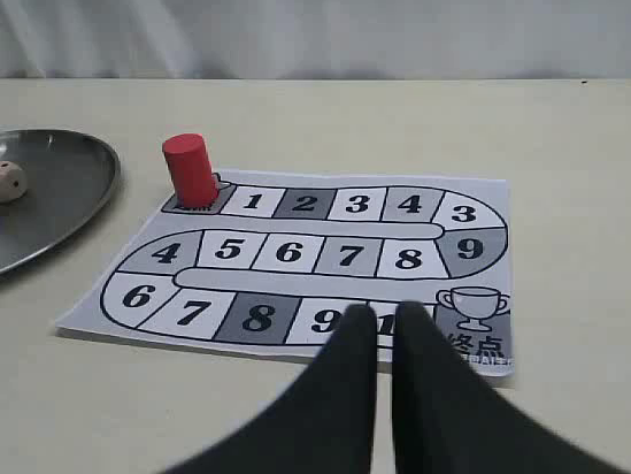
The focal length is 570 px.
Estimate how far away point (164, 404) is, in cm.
32.7
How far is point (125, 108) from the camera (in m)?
0.67
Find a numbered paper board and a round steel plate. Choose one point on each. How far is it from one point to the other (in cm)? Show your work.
Numbered paper board: pixel (256, 272), depth ≈ 41.6 cm
Round steel plate: pixel (72, 168), depth ≈ 55.1 cm
Gap in the image plane ≈ 22.0 cm
Depth gap = 55.1 - 41.6 = 13.5 cm
Total distance = sqrt(gap in the image plane^2 + depth gap^2) = sqrt(22.0^2 + 13.5^2) = 25.8 cm
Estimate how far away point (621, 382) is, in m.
0.32
